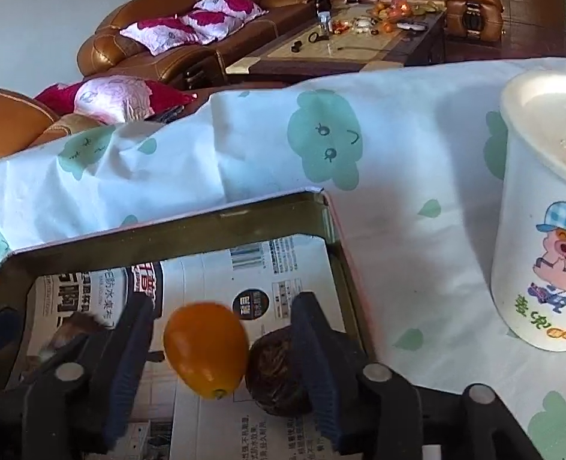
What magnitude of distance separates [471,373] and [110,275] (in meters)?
0.203

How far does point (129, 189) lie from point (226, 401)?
0.145 m

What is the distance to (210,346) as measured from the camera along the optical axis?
0.137 metres

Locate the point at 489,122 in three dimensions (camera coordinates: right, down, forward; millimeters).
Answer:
(131, -62, 196)

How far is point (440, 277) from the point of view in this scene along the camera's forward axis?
179mm

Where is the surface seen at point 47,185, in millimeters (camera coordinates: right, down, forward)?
(-174, -32, 232)

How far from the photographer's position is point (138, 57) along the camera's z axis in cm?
199.2

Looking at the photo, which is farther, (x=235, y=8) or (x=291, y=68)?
(x=235, y=8)

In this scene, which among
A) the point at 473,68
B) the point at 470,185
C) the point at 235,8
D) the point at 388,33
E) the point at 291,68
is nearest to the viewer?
the point at 470,185

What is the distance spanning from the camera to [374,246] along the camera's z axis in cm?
20.0

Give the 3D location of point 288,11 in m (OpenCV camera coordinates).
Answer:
(0.105, -1.790, 2.664)

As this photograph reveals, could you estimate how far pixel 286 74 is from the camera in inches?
54.70

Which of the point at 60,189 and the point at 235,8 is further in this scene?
the point at 235,8

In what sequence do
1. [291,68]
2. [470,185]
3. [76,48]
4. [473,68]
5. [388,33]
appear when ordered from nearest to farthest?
[470,185]
[473,68]
[291,68]
[388,33]
[76,48]

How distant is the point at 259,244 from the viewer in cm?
20.4

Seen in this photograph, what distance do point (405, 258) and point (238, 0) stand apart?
306.5 centimetres

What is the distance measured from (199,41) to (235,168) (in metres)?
2.299

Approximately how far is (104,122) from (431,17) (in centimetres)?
174.6

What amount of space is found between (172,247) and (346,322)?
0.335 ft

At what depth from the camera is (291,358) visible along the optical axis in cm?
12.9

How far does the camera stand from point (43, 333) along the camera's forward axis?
7.37 inches

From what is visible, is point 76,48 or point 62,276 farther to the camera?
point 76,48

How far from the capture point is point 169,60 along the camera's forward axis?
1.832 metres
